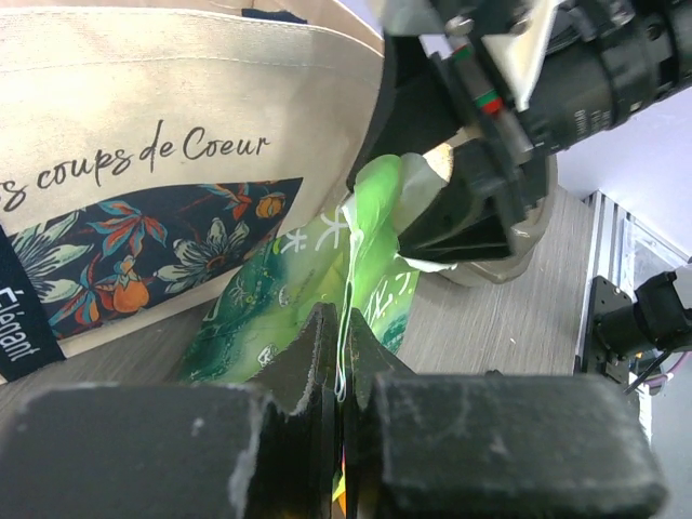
From where the camera stands, is point (x=615, y=85) or point (x=70, y=281) closer? -> point (x=615, y=85)
From where the camera stands, is point (x=371, y=83) or point (x=543, y=337) closer? -> point (x=371, y=83)
I'd like to know the distance between point (x=303, y=111) and point (x=543, y=337). I need it in m. -> around 0.449 m
